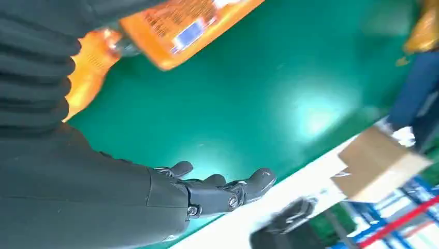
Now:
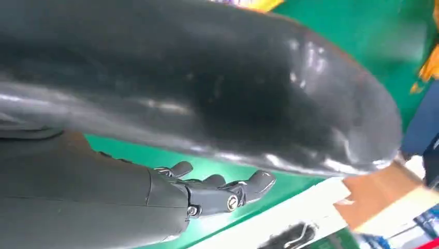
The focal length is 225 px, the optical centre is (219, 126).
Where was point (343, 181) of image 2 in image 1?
[339, 155]
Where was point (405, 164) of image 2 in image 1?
[393, 135]
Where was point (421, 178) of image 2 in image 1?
[409, 146]
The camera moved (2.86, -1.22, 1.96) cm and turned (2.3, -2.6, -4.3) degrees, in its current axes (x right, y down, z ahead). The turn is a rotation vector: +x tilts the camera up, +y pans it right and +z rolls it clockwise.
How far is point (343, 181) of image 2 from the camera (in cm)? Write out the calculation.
Match in image 1: (339, 155)
Lens distortion: small
Without the rotation = (339, 155) rotated by (-2.3, 2.6, 4.3) degrees = (350, 175)
Shift in x = 350 - 343 = 7 px, too small to triangulate
Depth by eye ≈ 65.1 cm
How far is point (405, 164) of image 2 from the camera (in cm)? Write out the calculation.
Match in image 1: (393, 135)
Lens distortion: small
Without the rotation = (393, 135) rotated by (-2.3, 2.6, 4.3) degrees = (409, 159)
Shift in y = 159 - 164 = -5 px, too small to triangulate
Depth by eye ≈ 62.9 cm
